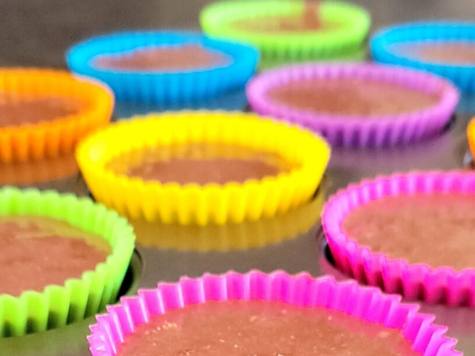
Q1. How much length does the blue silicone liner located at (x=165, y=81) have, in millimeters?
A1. 63 millimeters.

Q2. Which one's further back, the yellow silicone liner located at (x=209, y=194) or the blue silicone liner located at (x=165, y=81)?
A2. The blue silicone liner.

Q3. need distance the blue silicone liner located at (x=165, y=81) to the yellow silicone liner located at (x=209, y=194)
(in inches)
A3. 4 inches.

